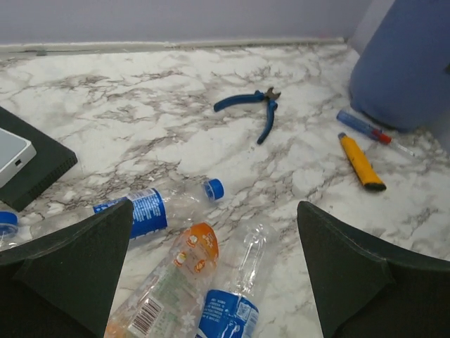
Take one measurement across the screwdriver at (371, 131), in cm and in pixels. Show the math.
Physical span ≈ 18.8 cm
Opposite edges: (337, 114), (414, 153)
Apparent span = √((414 − 337)² + (153 − 114)²) = 86 px
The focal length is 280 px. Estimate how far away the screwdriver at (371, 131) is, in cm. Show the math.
Distance = focal length × physical span / apparent span = 280 × 18.8 / 86 = 61.2 cm
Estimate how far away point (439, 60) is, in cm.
46.1
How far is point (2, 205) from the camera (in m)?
0.347
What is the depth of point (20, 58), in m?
0.490
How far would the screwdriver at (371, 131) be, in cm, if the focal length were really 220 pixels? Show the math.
Distance = focal length × physical span / apparent span = 220 × 18.8 / 86 = 48.1 cm
